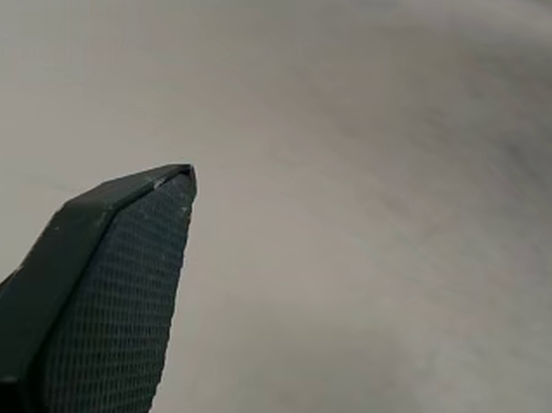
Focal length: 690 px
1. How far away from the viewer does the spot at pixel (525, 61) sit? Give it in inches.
I'd say 12.7in.
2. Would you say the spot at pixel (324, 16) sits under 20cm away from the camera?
No
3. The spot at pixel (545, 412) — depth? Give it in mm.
It's roughly 160mm from the lens.
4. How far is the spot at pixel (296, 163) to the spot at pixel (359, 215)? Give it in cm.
approx 2.9cm
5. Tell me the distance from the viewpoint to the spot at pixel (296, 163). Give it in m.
Estimated at 0.218m.
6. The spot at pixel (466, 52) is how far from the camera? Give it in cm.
The depth is 31.9cm.
